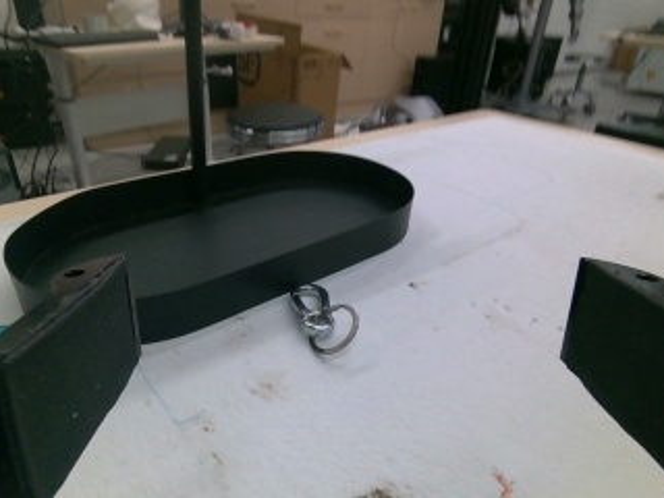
Estimate how far from the lens the clasp is. Report lengths in m. Don't guess: give "unknown" if it isn't shown. about 0.25 m
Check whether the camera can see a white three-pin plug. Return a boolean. false
Measure the straight-line distance from the surface at <102, 428> to the tray at <208, 233>. Report lengths in m. Don't guess: give "unknown" if it isn't shown. about 0.18 m
What's the camera depth reading for the surface at <146, 44> (m)? about 1.35 m
depth of the surface at <241, 71>
Report lengths in m. about 2.40 m
